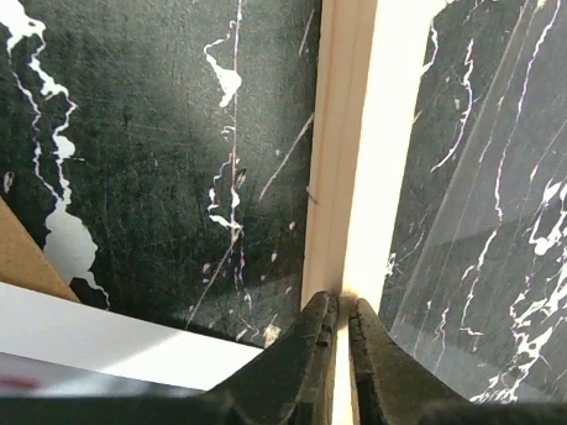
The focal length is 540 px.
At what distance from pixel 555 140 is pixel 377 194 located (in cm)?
9.5

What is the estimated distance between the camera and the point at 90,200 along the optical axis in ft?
0.39

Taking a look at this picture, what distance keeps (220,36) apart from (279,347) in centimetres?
6.3

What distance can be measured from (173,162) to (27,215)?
0.03m

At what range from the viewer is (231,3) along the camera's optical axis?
0.11m

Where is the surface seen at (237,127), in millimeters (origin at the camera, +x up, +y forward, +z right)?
(19, 125, -10)

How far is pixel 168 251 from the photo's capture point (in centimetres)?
13.3

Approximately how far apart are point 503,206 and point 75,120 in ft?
0.48

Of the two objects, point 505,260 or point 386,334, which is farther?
point 505,260

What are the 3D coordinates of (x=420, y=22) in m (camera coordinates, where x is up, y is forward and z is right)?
(0.041, 0.116, 0.030)

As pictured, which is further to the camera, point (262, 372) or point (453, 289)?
point (453, 289)

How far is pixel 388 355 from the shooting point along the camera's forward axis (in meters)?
0.09

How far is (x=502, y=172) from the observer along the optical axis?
0.18 meters

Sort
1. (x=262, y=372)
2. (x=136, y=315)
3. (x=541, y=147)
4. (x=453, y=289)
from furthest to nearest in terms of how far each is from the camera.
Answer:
(x=453, y=289) → (x=541, y=147) → (x=136, y=315) → (x=262, y=372)

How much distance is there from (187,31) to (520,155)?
4.93 inches

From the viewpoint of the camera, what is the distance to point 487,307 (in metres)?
0.23

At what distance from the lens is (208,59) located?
0.11m

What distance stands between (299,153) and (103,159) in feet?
0.15

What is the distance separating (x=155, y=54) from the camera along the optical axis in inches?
4.28

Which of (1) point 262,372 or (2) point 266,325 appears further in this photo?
(2) point 266,325

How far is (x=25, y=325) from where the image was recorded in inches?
4.69

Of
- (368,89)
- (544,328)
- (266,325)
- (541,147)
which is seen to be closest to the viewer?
(368,89)

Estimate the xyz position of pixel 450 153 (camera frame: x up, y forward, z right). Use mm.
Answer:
(18, 162, 52)
